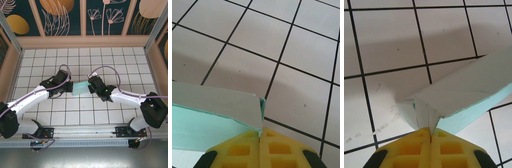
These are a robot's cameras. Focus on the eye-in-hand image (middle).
The surface at column 187, row 10 nearer to the lens than the surface at column 293, row 87?
nope
With the surface at column 250, row 140 as zero, what's the depth of the surface at column 175, row 21?
7.2 inches
Let me know the depth of the surface at column 219, row 85.
8.5 inches
